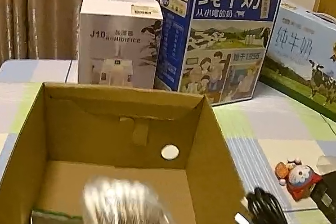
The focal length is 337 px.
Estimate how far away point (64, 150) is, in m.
0.475
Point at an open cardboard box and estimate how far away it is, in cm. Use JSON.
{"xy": [114, 125], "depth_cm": 44.5}
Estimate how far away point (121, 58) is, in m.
0.544
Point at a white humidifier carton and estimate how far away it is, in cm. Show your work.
Pixel: (119, 40)
Edge pixels: (77, 37), (158, 44)
Span in pixels = sqrt((158 - 77)^2 + (44 - 37)^2) = 81 px
Physical span: about 13.4 cm
Depth = focal length * physical span / span in pixels = 337 * 13.4 / 81 = 55.8 cm
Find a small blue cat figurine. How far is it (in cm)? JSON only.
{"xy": [297, 179], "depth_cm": 45.9}
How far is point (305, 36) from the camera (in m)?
0.638
